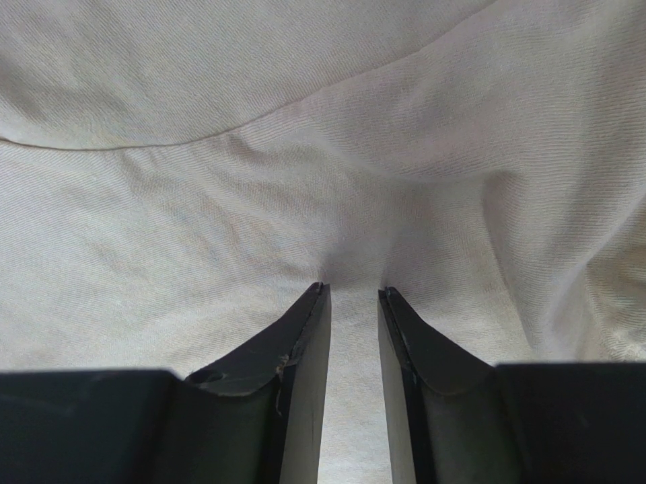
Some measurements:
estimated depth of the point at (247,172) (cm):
14
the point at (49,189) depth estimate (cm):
16
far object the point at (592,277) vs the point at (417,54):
point at (592,277)
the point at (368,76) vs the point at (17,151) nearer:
point at (368,76)
